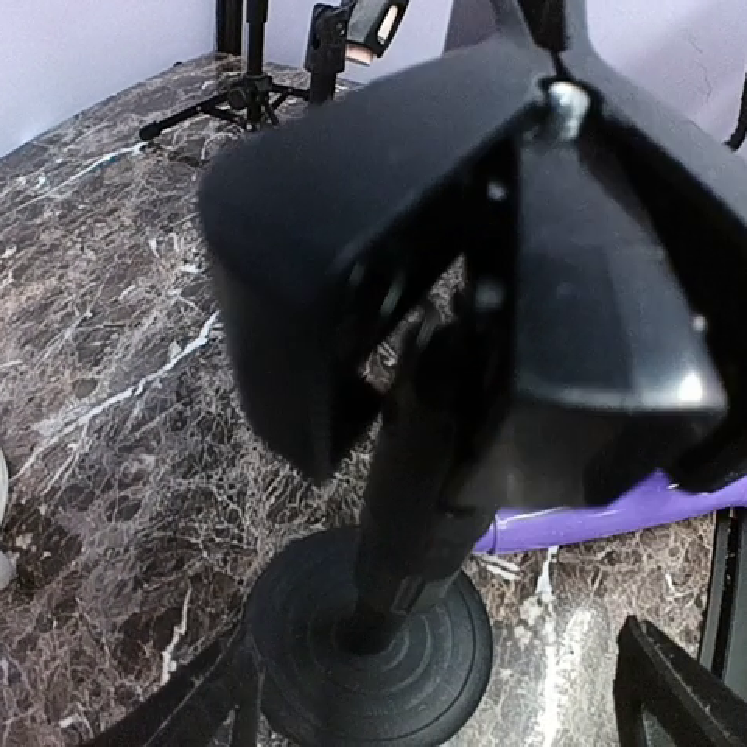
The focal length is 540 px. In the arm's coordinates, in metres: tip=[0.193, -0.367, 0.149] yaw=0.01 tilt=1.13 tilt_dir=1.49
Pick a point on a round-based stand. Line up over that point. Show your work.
Round-based stand: pixel (410, 693)
Spot straight below the gripper: (439, 659)
Gap right in the image: about 0.012 m, ignoring height (the point only appears left of the landing spot because of the viewpoint)
Gap up in the image: about 0.007 m, ignoring height (the point only appears below the landing spot because of the viewpoint)
Image right, in the arm's axes = (cos(yaw), sin(yaw)) = (cos(0.01), sin(0.01)) = (1.000, 0.010)
Image up, in the arm's axes = (-sin(yaw), cos(yaw)) = (-0.010, 1.000)
Move = gap right * image right + gap up * image up = 0.012 * (1.000, 0.010) + 0.007 * (-0.010, 1.000) = (0.012, 0.007) m
New position = tip + move = (0.193, -0.367) + (0.012, 0.007) = (0.205, -0.360) m
Distance to move = sqrt(0.012^2 + 0.007^2) = 0.014 m
Lined up before the move (within 0.02 m)? 0.014 < 0.02, so yes
